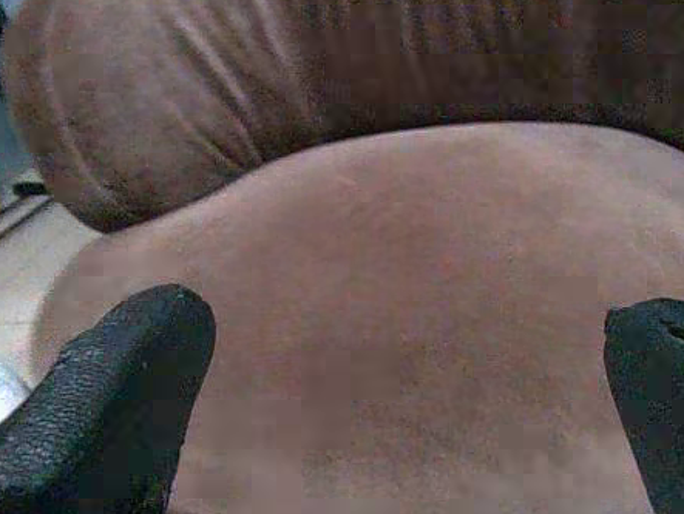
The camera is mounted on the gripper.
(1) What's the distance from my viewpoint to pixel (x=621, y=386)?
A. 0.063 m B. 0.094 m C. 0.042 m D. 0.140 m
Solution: B
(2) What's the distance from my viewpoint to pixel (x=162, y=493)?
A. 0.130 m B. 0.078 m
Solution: B
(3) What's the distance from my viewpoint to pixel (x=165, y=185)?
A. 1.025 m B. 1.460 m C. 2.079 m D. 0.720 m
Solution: D
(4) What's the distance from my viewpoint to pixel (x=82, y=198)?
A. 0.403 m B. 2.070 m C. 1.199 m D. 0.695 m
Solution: D
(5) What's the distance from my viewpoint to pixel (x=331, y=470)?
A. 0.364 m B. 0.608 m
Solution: A
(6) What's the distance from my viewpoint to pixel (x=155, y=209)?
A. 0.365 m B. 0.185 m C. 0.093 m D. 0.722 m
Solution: D
